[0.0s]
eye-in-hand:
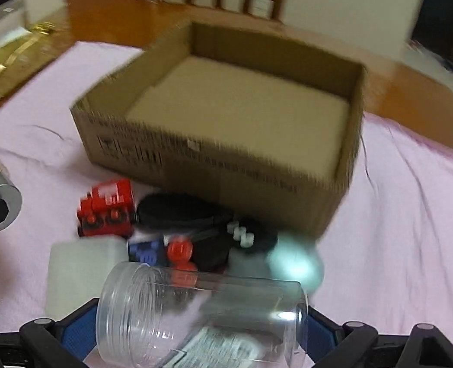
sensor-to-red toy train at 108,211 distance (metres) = 0.260
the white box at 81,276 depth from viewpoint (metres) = 0.205
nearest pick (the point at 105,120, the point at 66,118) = point at 105,120
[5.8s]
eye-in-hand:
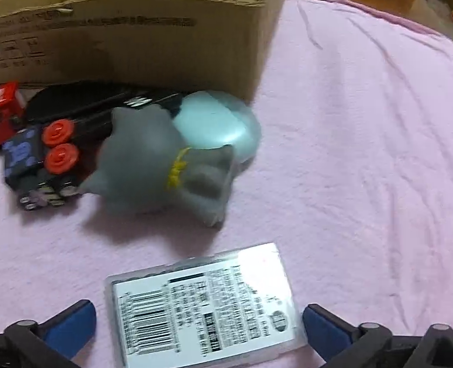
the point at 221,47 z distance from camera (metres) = 0.175
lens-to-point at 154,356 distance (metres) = 0.130
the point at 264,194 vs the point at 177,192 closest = point at 177,192
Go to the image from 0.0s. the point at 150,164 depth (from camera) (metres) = 0.283
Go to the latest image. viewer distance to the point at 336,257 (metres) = 0.161
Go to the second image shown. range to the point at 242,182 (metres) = 0.184
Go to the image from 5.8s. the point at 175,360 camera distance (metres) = 0.130
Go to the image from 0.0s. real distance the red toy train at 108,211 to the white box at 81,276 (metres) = 0.069
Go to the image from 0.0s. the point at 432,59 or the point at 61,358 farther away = point at 432,59
